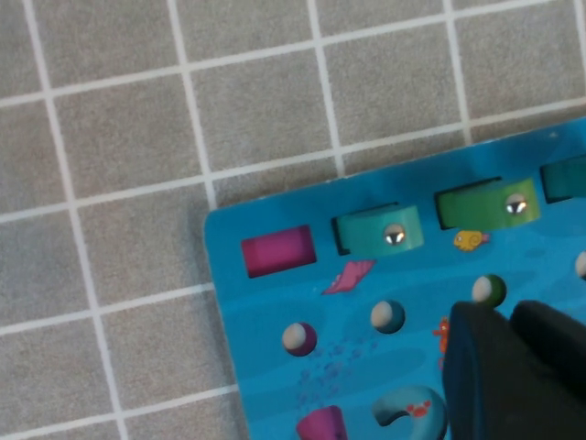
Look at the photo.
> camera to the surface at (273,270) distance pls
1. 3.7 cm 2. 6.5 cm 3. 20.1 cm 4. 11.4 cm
3. 20.1 cm
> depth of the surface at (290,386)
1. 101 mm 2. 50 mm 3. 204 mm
3. 204 mm
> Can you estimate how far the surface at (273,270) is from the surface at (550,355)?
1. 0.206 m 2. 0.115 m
2. 0.115 m
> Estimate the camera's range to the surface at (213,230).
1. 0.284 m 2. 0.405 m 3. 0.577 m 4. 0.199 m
4. 0.199 m
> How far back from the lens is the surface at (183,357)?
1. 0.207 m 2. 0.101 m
1. 0.207 m
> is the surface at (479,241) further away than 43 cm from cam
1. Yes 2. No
2. No
